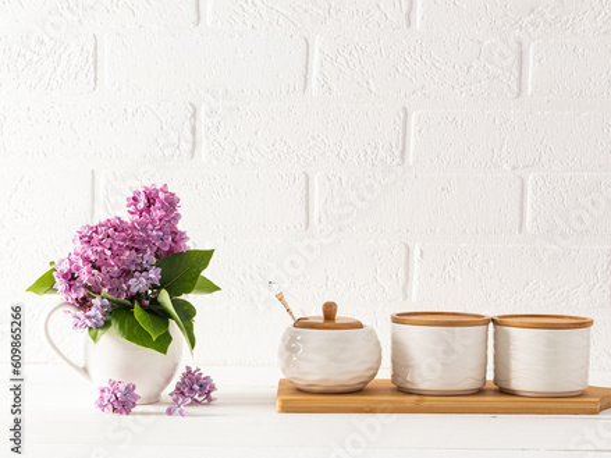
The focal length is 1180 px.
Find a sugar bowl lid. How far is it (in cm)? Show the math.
Pixel: (543, 322)
Edge pixels: (493, 320), (593, 322)
Span in the image = √((593 - 493)² + (322 - 320)²) = 100 px
Real span ≈ 9.9 cm
Depth = focal length · real span / span in the image = 1180 · 9.9 / 100 = 116.8 cm
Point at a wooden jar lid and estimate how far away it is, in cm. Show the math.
Pixel: (440, 319)
Edge pixels: (391, 318), (489, 319)
Span in the image = √((489 - 391)² + (319 - 318)²) = 98 px
Real span ≈ 9.7 cm
Depth = focal length · real span / span in the image = 1180 · 9.7 / 98 = 116.8 cm
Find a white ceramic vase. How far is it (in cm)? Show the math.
Pixel: (124, 361)
Edge pixels: (46, 340), (176, 373)
Span in the image = √((176 - 46)² + (373 - 340)²) = 134 px
Real span ≈ 13.1 cm
Depth = focal length · real span / span in the image = 1180 · 13.1 / 134 = 115.4 cm
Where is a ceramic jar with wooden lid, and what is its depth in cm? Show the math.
Pixel: (330, 352)
Edge pixels: (279, 351), (380, 355)
Span in the image = √((380 - 279)² + (355 - 351)²) = 101 px
Real span ≈ 10.0 cm
Depth = focal length · real span / span in the image = 1180 · 10.0 / 101 = 116.8 cm
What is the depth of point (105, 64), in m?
1.445
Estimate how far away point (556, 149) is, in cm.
142.5
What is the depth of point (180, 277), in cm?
117.8
